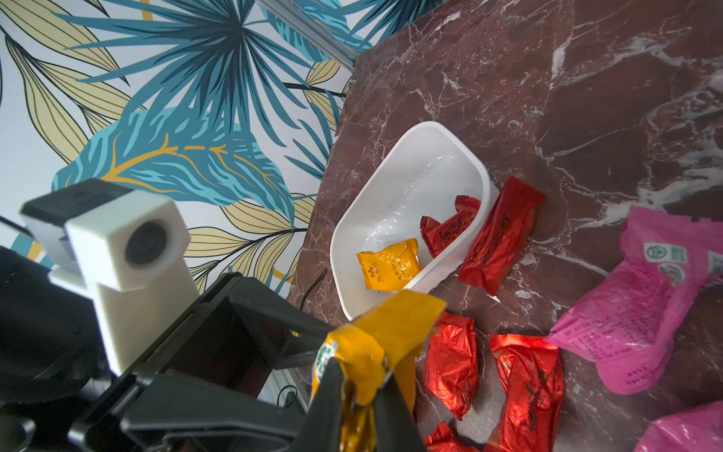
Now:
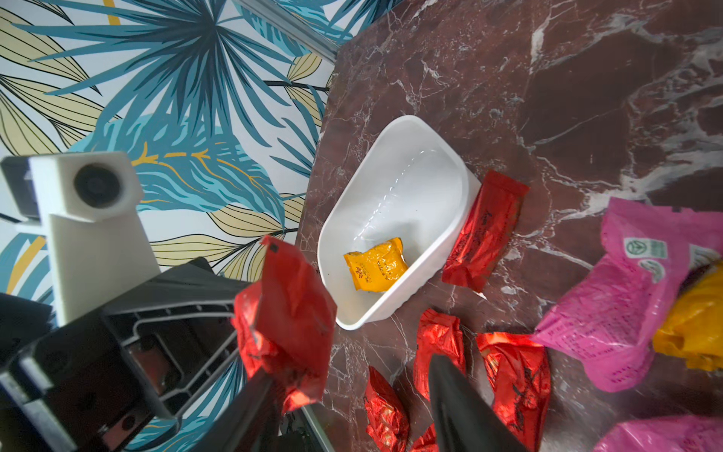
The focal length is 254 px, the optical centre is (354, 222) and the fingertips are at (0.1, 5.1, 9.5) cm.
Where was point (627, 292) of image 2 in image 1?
[644, 296]
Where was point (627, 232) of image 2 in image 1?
[647, 238]
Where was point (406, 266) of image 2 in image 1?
[420, 267]
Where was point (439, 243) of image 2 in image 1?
[456, 244]
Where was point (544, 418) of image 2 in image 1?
[557, 419]
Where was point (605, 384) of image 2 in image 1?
[619, 386]
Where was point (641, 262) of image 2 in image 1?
[660, 266]
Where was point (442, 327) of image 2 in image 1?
[455, 328]
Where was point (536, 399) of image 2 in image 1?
[549, 400]
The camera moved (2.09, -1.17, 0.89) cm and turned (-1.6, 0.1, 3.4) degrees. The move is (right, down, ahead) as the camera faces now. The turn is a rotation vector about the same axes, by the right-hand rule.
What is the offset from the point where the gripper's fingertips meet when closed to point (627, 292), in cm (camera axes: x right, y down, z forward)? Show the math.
In image 1: (644, 296)
Lens distortion: small
With the camera's turn undone = (644, 296) rotated by (1.6, -0.1, -3.4) degrees = (645, 271)
Parallax in y = 271 - 292 = -21 px
Pixels from centre = 271 - 222 = 49 px
Depth = (focal length × move down - pixels from centre × move ahead) / parallax = (254 × (-1.17) - 49 × 0.89) / (-21) = (-297.18 - 43.61) / (-21) = -340.79 / (-21) = 16.2 cm
Right of the camera ≈ 17.4 cm
Down from the camera ≈ 4.2 cm
From the fingertips = (right, down, depth) - fingertips = (17.4, 4.2, 16.2) - (0.1, 5.1, 9.5) = (17.3, -0.9, 6.7) cm
Between the fingers? no
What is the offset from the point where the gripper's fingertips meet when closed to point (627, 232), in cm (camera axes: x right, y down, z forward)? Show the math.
In image 1: (647, 238)
Lens distortion: small
With the camera's turn undone = (647, 238) rotated by (1.6, -0.1, -3.4) degrees = (646, 214)
Parallax in x = 646 - 627 = 19 px
Pixels from centre = 646 - 354 = 292 px
Depth = (focal length × move right - pixels from centre × move ahead) / parallax = (254 × 2.09 - 292 × 0.89) / 19 = (530.86 - 259.88) / 19 = 270.98 / 19 = 14.3 cm
Right of the camera = (x - centre x) × depth / focal length = (627 - 354) × 14.3 / 254 = 15.4 cm
Down from the camera = (y - centre y) × depth / focal length = (232 - 222) × 14.3 / 254 = 0.6 cm
From the fingertips = (right, down, depth) - fingertips = (15.4, 0.6, 14.3) - (0.1, 5.1, 9.5) = (15.3, -4.5, 4.8) cm
Between the fingers? no
